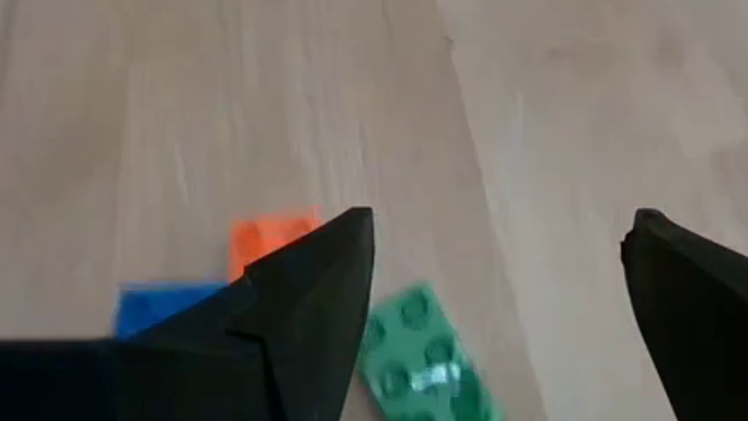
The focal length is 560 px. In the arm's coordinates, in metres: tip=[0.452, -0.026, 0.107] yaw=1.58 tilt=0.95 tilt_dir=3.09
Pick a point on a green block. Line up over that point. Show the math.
Green block: pixel (433, 396)
Spot straight below the gripper: (458, 338)
Gap right in the picture ≈ -0.008 m
Gap up in the picture ≈ -0.017 m
Picture right, in the arm's axes = (cos(yaw), sin(yaw)) = (cos(1.58), sin(1.58)) = (-0.009, 1.000)
Picture up, in the arm's axes = (-sin(yaw), cos(yaw)) = (-1.000, -0.009)
Move = gap right · picture right + gap up · picture up = -0.008 · (-0.009, 1.000) + (-0.017) · (-1.000, -0.009) = (0.017, -0.008) m
New position = tip + move = (0.452, -0.026) + (0.017, -0.008) = (0.469, -0.034) m
Distance to move = √(0.017² + (-0.008)²) = 0.019 m
Lined up before moving (within 0.02 m)? 0.019 < 0.02, so yes
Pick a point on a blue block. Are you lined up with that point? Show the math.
Blue block: pixel (150, 301)
Spot straight below the gripper: (458, 338)
Gap right in the picture ≈ -0.098 m
Gap up in the picture ≈ 0.008 m
Picture right, in the arm's axes = (cos(yaw), sin(yaw)) = (cos(1.58), sin(1.58)) = (-0.009, 1.000)
Picture up, in the arm's axes = (-sin(yaw), cos(yaw)) = (-1.000, -0.009)
Move = gap right · picture right + gap up · picture up = -0.098 · (-0.009, 1.000) + 0.008 · (-1.000, -0.009) = (-0.007, -0.098) m
New position = tip + move = (0.452, -0.026) + (-0.007, -0.098) = (0.445, -0.124) m
Distance to move = √((-0.007)² + (-0.098)²) = 0.098 m
Lined up (within 0.02 m)? 0.098 ≥ 0.02, so no
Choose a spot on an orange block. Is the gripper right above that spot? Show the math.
Orange block: pixel (265, 234)
Spot straight below the gripper: (458, 338)
Gap right in the picture ≈ -0.067 m
Gap up in the picture ≈ 0.032 m
Picture right, in the arm's axes = (cos(yaw), sin(yaw)) = (cos(1.58), sin(1.58)) = (-0.009, 1.000)
Picture up, in the arm's axes = (-sin(yaw), cos(yaw)) = (-1.000, -0.009)
Move = gap right · picture right + gap up · picture up = -0.067 · (-0.009, 1.000) + 0.032 · (-1.000, -0.009) = (-0.031, -0.067) m
New position = tip + move = (0.452, -0.026) + (-0.031, -0.067) = (0.421, -0.093) m
Distance to move = √((-0.031)² + (-0.067)²) = 0.074 m
Lined up (within 0.02 m)? 0.074 ≥ 0.02, so no
